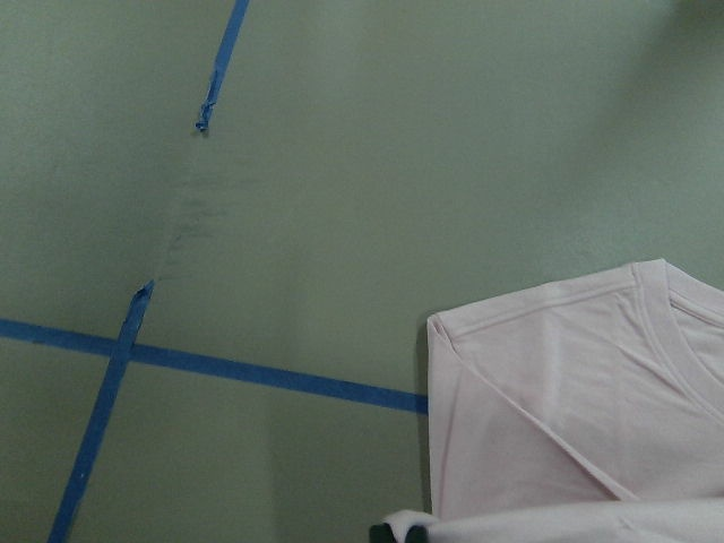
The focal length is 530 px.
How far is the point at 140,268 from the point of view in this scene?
0.314 m

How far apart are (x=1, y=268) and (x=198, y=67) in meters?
0.182

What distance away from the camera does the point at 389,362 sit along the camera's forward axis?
0.303m

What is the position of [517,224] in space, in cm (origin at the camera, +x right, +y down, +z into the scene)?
(10.0, -3.2, 34.0)

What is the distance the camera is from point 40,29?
372mm

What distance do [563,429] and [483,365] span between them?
0.180 feet

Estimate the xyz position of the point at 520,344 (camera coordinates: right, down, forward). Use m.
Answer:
(0.093, 0.041, 0.309)

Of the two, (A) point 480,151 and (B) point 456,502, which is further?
(A) point 480,151

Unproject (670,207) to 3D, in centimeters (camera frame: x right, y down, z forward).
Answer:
(20.6, -4.5, 35.1)

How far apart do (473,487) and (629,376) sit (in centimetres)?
11.4

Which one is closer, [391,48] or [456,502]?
[456,502]

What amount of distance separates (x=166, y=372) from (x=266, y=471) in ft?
0.255

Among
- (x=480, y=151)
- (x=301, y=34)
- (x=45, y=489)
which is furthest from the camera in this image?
(x=301, y=34)

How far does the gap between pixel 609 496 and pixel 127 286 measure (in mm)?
294

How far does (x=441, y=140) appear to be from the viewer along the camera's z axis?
0.359 meters

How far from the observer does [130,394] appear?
0.943 feet

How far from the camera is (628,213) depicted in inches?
13.69

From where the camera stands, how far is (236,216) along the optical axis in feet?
1.081

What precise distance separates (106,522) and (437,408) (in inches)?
7.06

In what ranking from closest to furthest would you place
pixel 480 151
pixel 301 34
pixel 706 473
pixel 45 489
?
1. pixel 45 489
2. pixel 706 473
3. pixel 480 151
4. pixel 301 34

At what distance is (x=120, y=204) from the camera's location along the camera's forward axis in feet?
1.076

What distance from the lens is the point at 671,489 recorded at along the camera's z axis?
0.285 metres

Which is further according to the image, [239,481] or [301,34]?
[301,34]
